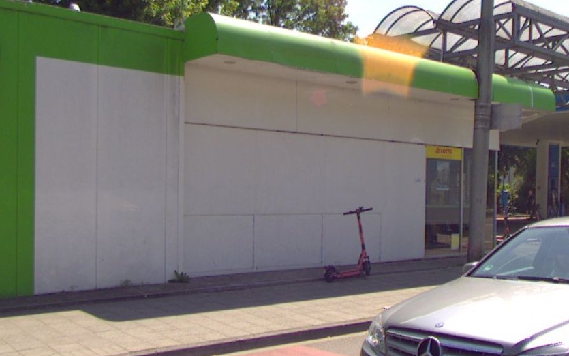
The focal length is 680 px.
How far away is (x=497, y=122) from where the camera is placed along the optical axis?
13.9m

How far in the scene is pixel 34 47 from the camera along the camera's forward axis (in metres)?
9.03

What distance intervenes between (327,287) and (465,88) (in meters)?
5.29

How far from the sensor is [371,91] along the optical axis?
13.4 m

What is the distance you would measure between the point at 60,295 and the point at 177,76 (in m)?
3.59

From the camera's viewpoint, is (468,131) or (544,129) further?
(544,129)

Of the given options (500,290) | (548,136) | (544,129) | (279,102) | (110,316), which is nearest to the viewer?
(500,290)

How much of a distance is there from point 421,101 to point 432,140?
0.85 m

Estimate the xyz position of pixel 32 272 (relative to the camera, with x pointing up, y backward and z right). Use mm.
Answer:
(-1208, -8961, -3345)

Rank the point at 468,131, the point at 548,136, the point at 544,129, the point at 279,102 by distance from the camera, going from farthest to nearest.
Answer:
the point at 548,136 > the point at 544,129 > the point at 468,131 > the point at 279,102

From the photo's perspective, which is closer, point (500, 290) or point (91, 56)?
point (500, 290)

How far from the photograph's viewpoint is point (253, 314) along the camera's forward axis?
8.44m

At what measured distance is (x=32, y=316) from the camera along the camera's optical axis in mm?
7870

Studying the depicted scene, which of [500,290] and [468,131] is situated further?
[468,131]

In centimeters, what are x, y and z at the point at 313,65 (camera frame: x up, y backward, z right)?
(174, -1097, 46)

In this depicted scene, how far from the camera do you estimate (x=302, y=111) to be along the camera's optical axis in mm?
12251

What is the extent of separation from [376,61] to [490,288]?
7707mm

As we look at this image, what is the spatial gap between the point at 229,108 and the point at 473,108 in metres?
6.74

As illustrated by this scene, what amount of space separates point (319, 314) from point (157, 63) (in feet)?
14.3

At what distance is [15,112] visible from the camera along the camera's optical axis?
8.85 meters

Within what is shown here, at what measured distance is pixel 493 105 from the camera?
13940 mm

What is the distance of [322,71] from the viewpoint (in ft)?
37.3

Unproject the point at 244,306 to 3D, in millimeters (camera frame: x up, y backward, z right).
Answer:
(-1648, -8966, -519)
